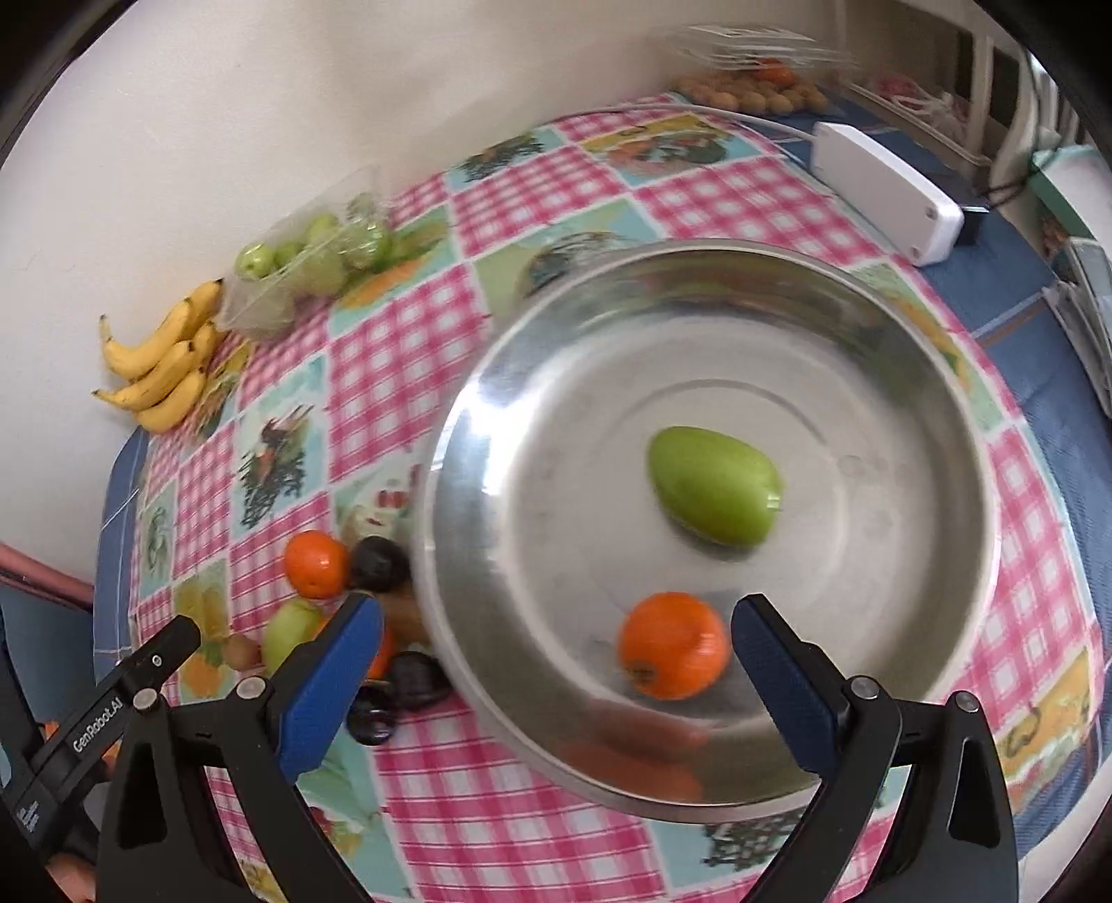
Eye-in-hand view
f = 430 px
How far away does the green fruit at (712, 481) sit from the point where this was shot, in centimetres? 13.7 cm
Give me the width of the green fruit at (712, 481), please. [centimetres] 3.7 cm
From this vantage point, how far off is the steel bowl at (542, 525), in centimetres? 18.5 cm
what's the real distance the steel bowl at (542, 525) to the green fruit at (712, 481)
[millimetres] 78 mm
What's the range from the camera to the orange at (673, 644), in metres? 0.121 m
